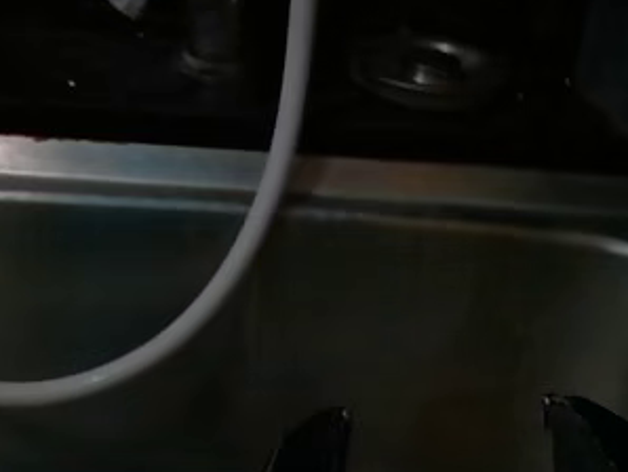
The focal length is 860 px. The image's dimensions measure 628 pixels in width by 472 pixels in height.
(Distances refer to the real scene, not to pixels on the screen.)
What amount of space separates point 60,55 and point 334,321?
0.586 feet

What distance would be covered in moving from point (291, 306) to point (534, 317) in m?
0.112

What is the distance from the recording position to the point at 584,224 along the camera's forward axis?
37.3 cm

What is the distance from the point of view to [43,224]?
0.369 meters

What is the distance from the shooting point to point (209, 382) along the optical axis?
399 mm

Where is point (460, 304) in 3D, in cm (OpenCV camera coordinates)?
(6.7, 3.1, 38.5)

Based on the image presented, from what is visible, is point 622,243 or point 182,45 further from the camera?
point 182,45

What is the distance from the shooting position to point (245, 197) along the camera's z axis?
0.369 meters

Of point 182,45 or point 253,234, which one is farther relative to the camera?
point 182,45

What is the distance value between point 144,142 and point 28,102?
5.2 cm

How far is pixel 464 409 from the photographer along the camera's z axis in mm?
408

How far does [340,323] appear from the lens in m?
0.389

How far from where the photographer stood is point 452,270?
0.378 meters

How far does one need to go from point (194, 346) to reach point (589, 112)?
21.7 centimetres

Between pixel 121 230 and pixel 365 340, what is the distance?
120 mm

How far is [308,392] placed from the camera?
0.404 m

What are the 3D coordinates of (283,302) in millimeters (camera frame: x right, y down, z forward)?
(-14, 30, 383)

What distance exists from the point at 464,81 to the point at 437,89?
0.052ft

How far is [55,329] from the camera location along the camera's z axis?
392 millimetres

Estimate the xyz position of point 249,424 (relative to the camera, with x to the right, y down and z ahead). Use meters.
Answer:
(-0.031, 0.092, 0.411)
